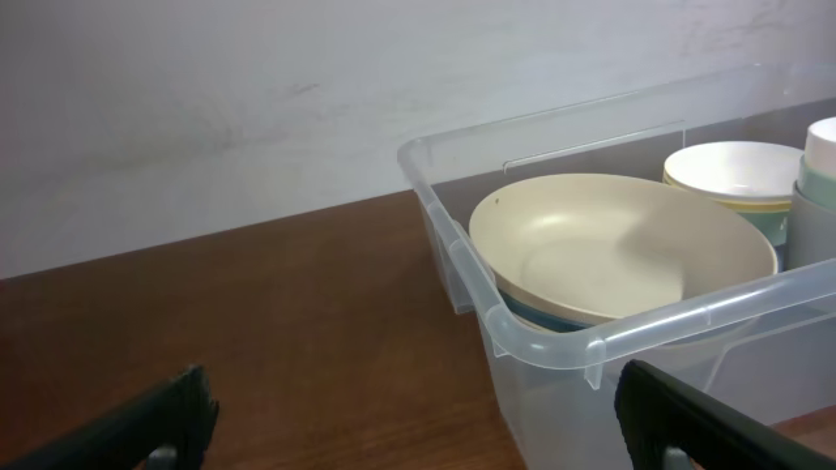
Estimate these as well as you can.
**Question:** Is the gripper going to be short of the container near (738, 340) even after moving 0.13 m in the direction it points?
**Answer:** No

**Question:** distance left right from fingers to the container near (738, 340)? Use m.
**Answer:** right: 0.134

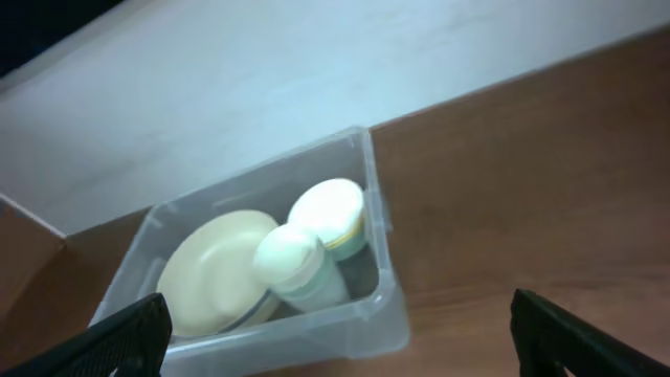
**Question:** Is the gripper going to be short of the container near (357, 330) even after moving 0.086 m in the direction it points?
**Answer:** Yes

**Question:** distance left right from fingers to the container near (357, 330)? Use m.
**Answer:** right: 0.027

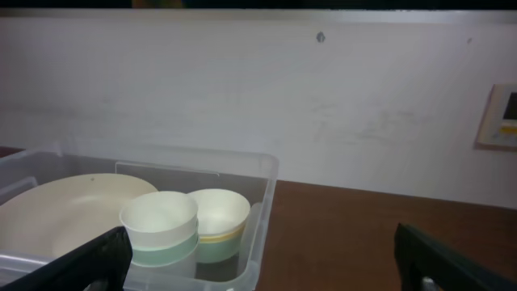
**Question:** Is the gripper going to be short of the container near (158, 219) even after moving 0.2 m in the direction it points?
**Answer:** No

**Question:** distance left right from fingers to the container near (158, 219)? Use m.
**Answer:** left: 0.105

